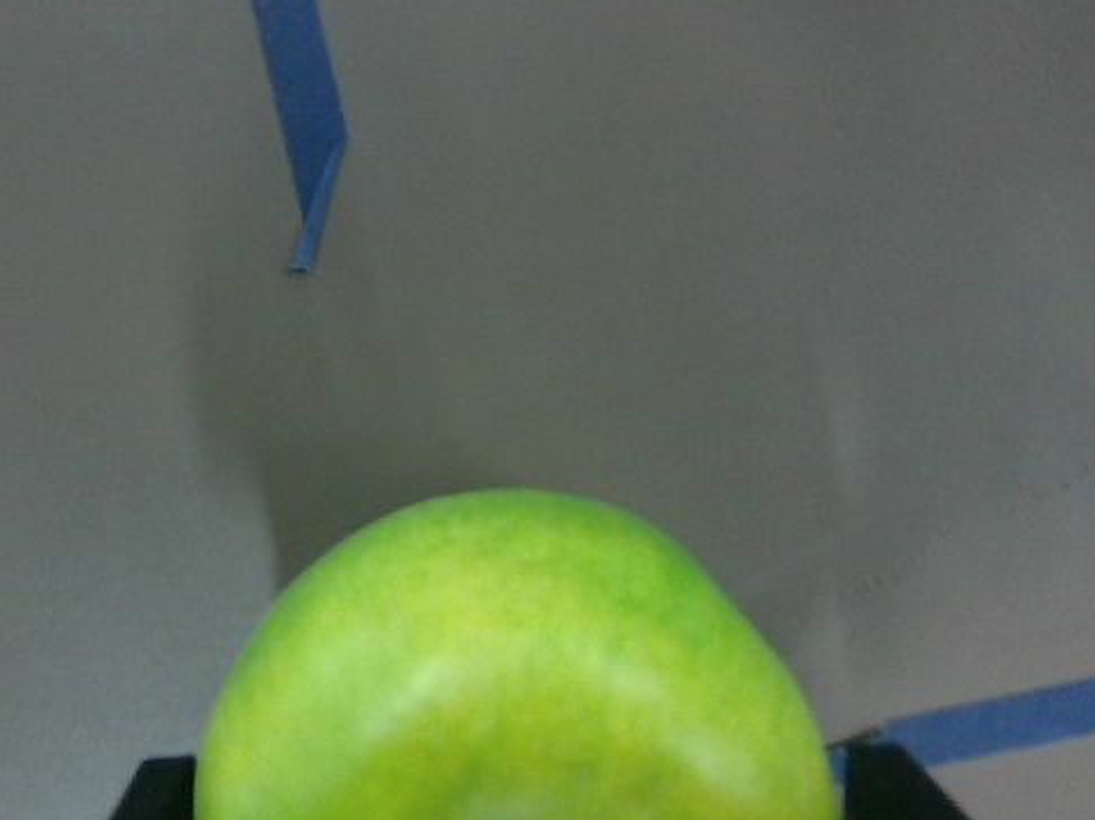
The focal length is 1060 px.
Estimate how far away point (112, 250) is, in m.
0.17
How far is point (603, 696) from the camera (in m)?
0.12
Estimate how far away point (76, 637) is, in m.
0.18
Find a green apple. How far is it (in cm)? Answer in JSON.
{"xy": [503, 723], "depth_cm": 12.2}
